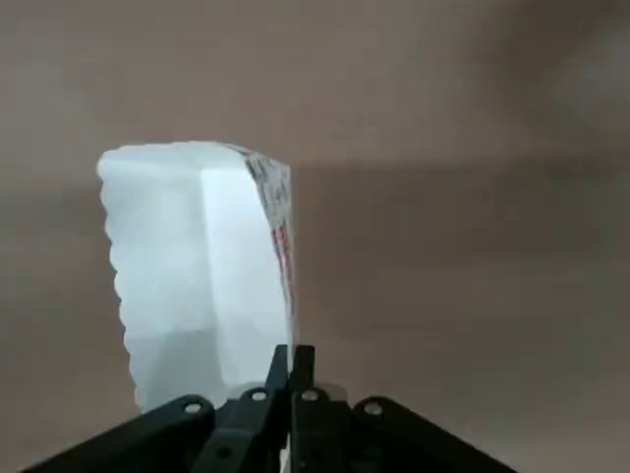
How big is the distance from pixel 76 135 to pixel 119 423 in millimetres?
211

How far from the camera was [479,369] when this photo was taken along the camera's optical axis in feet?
0.948

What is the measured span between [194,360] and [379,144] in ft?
0.543

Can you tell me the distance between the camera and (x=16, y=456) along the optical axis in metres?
0.293

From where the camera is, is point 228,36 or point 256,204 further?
point 228,36

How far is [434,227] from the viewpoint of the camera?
0.847 feet

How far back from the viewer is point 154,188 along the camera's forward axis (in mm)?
176

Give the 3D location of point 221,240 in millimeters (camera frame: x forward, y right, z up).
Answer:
(175, -43, 0)

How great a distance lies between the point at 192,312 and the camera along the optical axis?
0.597 ft

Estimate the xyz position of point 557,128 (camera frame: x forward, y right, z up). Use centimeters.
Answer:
(24.4, 15.5, 7.3)

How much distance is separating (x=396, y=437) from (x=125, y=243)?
0.150m

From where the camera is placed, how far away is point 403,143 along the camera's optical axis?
0.797ft

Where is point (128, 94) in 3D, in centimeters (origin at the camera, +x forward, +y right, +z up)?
(23.0, -11.4, 9.0)

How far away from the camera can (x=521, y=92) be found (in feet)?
0.778

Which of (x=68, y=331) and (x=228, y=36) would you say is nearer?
(x=228, y=36)

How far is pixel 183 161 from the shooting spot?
0.563ft

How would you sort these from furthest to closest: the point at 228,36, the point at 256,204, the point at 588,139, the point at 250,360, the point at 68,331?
the point at 68,331, the point at 588,139, the point at 228,36, the point at 250,360, the point at 256,204

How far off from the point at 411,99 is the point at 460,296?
13.9 centimetres

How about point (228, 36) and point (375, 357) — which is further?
point (375, 357)

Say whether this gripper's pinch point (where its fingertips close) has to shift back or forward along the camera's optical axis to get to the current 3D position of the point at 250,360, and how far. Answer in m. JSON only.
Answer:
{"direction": "forward", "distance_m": 0.021}

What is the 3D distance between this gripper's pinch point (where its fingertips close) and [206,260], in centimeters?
6.4

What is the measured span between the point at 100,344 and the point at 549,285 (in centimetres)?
32.5

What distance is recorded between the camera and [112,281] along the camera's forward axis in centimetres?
25.9

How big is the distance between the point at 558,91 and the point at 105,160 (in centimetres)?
26.2

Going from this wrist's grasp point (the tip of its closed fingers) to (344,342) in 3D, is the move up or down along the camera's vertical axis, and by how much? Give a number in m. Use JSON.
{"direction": "down", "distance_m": 0.022}

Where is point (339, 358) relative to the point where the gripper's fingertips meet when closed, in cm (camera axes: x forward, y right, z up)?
(12.5, 2.5, -3.5)

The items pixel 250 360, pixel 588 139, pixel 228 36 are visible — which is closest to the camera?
pixel 250 360
